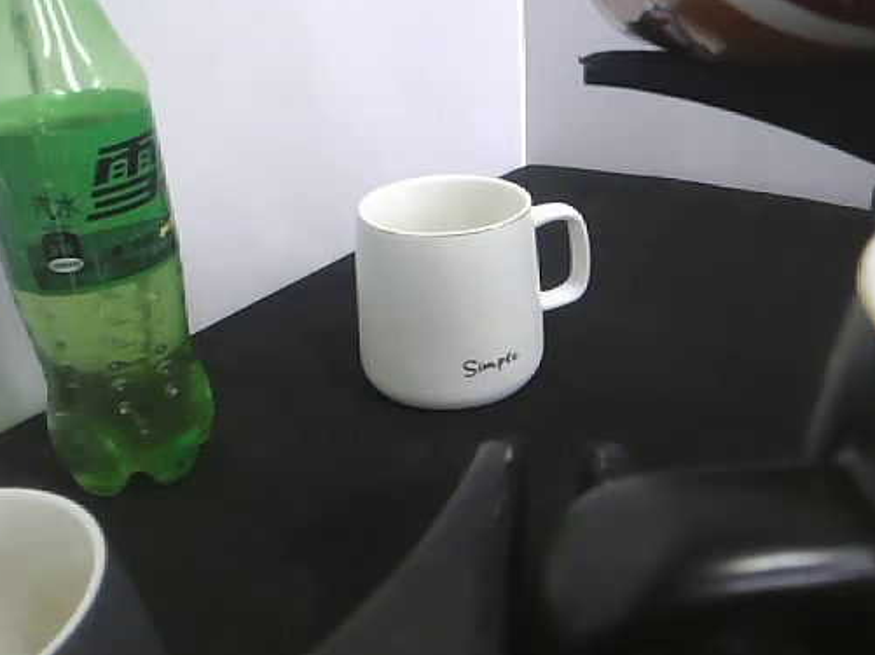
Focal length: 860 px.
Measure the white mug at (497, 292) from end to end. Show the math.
Real size ≈ 12.4 cm
Edge pixels: (355, 292), (584, 292)
Apparent size = 584 - 355 = 229 px
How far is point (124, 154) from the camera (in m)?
0.306
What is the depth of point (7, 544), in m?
0.224
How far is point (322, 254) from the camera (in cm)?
56.6
